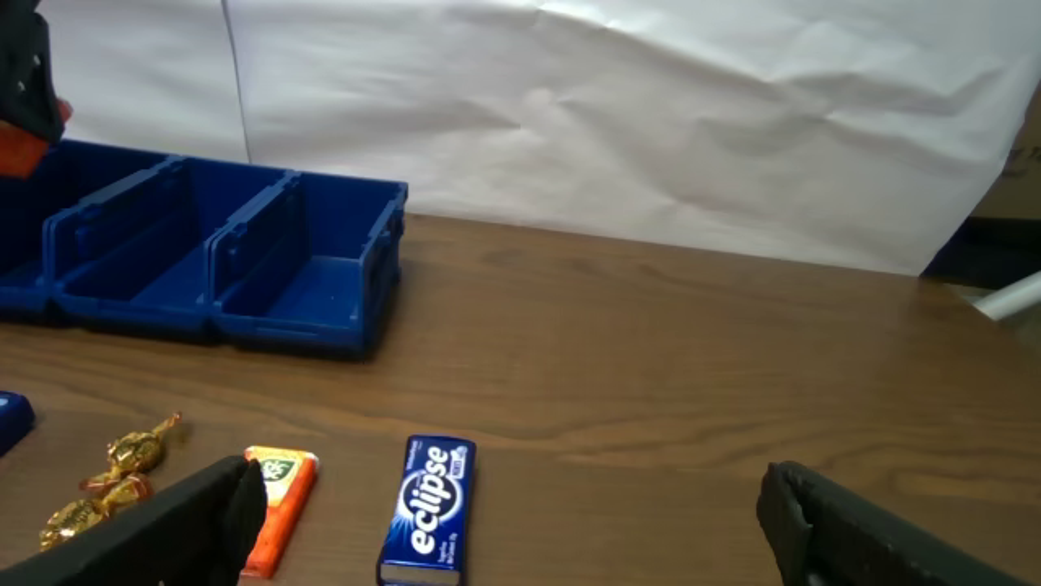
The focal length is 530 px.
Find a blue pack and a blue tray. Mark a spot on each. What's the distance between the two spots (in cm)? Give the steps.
Blue pack: at (425, 546), depth ≈ 24.2 cm
Blue tray: at (168, 244), depth ≈ 44.2 cm
Gap in the image plane ≈ 29.5 cm
Depth gap = 44.2 − 24.2 = 20.0 cm
Straight-line distance = √(gap in the image plane² + depth gap²) = √(29.5² + 20.0²) = 35.6 cm
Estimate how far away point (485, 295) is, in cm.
48.3
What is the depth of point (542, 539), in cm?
27.9
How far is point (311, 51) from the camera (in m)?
0.527
